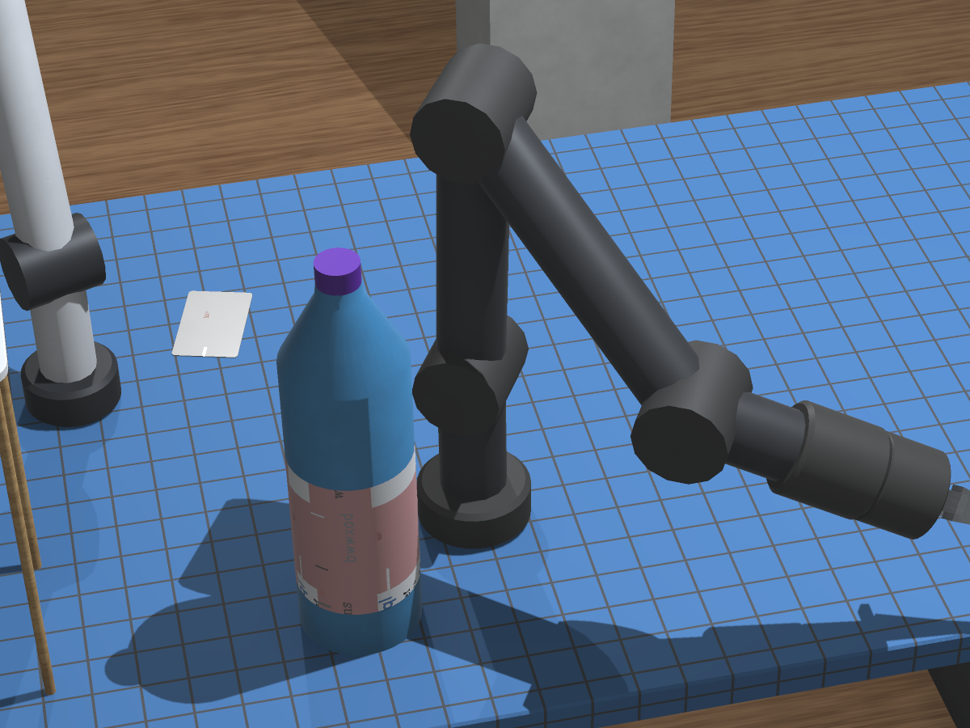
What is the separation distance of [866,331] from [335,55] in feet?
6.084

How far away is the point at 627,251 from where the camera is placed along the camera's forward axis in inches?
81.31

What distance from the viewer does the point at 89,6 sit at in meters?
3.818

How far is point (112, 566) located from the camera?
1.775 meters

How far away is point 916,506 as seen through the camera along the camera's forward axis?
1594 mm

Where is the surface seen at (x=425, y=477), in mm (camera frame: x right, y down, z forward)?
(-44, 84, 1793)

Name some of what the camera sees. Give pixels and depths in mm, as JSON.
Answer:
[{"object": "card", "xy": [212, 324], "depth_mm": 1995}]

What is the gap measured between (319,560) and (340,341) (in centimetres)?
18.3

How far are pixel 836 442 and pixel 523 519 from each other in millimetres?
298

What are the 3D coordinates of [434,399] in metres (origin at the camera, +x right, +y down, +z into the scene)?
(-0.036, 0.025, 1.706)

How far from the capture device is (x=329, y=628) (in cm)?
169.1

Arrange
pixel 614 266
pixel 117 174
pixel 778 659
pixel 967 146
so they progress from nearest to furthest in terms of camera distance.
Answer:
1. pixel 614 266
2. pixel 778 659
3. pixel 967 146
4. pixel 117 174

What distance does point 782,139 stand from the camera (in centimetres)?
219.4

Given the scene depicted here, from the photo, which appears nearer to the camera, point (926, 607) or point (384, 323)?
point (384, 323)

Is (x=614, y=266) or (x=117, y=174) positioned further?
(x=117, y=174)

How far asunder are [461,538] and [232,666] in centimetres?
19.7

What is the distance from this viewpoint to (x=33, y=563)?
1.770 metres

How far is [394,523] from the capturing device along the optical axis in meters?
1.637
